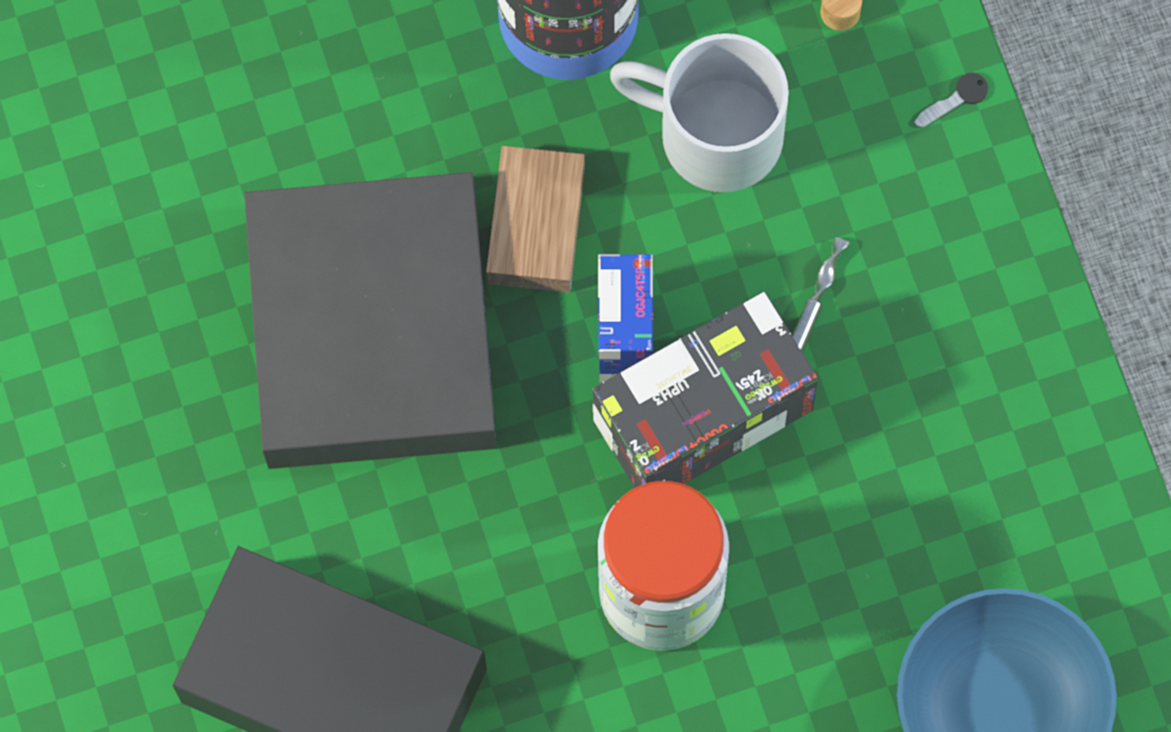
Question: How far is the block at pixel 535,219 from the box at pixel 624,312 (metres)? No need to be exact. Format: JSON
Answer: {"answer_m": 0.1}

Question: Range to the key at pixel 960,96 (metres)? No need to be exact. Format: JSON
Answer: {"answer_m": 2.7}

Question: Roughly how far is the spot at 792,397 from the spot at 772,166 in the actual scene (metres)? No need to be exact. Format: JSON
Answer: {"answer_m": 0.2}

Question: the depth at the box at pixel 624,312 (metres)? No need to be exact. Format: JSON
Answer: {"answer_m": 2.6}

